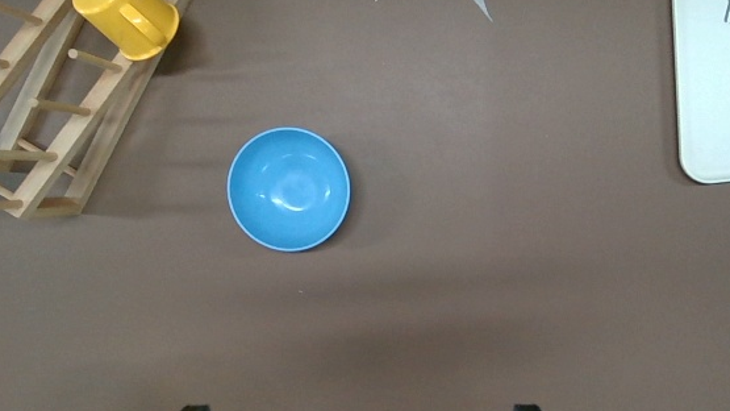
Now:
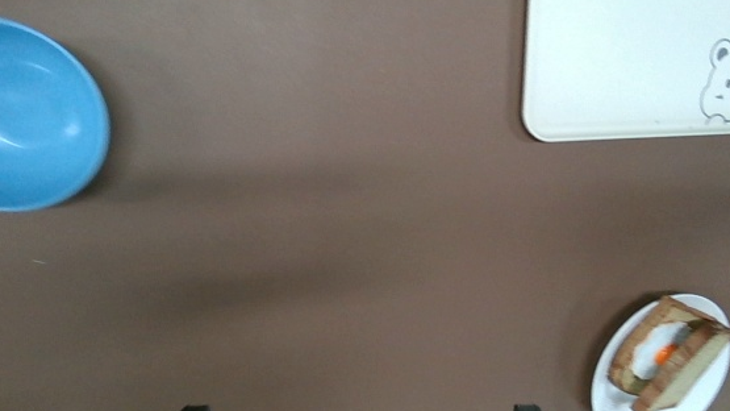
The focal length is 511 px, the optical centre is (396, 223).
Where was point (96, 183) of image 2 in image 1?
[338, 233]
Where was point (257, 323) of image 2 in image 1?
[451, 345]
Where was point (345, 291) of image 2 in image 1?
[523, 321]
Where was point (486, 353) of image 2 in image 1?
[665, 390]
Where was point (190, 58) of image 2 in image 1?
[401, 141]
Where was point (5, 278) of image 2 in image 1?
[281, 301]
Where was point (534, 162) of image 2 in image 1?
[698, 204]
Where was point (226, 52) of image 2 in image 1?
[426, 134]
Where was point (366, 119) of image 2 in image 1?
[535, 175]
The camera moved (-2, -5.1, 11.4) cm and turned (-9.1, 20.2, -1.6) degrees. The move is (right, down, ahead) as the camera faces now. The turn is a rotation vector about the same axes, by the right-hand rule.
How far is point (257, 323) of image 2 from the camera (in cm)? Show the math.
In image 1: (451, 345)
Lens distortion: small
Without the rotation = (451, 345) rotated by (9.1, -20.2, 1.6) degrees = (266, 262)
Shift in y = 262 − 323 = -61 px
Pixels from centre = 262 − 223 = 39 px
Depth = (focal length × move down − pixels from centre × move ahead) ÷ shift = (511 × (-5.1) − 39 × 11.4) ÷ (-61) = (-2606.1 − 444.6) ÷ (-61) = -3050.7 ÷ (-61) = 50.0 cm
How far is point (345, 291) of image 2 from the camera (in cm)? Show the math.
In image 1: (523, 321)
Lens distortion: small
Without the rotation = (523, 321) rotated by (9.1, -20.2, 1.6) degrees = (338, 237)
Shift in y = 237 − 291 = -54 px
Pixels from centre = 237 − 223 = 14 px
Depth = (focal length × move down − pixels from centre × move ahead) ÷ shift = (511 × (-5.1) − 14 × 11.4) ÷ (-54) = (-2606.1 − 159.6) ÷ (-54) = -2765.7 ÷ (-54) = 51.2 cm
